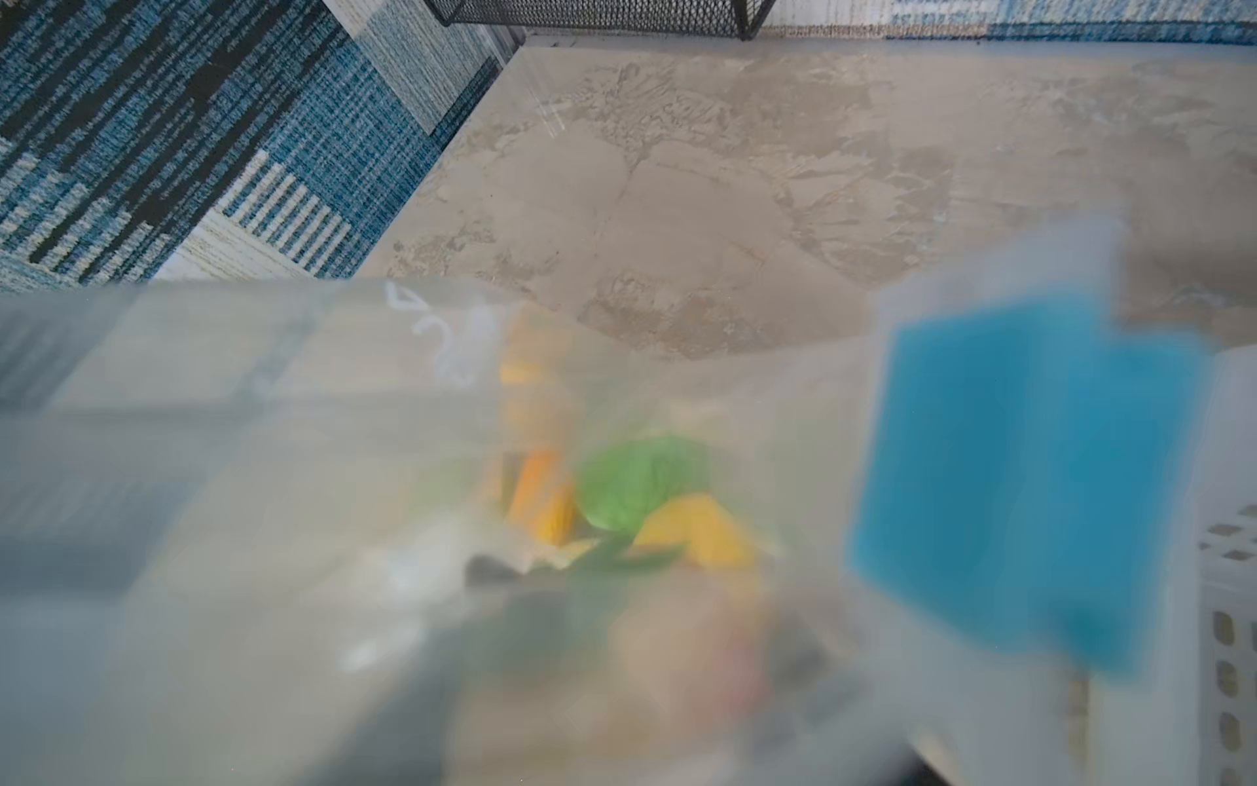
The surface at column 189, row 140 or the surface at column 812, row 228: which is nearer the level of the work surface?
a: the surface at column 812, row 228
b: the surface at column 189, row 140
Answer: a
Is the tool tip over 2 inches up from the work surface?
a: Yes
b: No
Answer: a
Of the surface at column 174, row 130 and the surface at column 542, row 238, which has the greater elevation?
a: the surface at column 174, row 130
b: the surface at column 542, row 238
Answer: a
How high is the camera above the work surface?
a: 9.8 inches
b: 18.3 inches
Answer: a
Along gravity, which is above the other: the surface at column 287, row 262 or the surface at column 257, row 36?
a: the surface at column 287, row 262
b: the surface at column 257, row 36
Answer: b
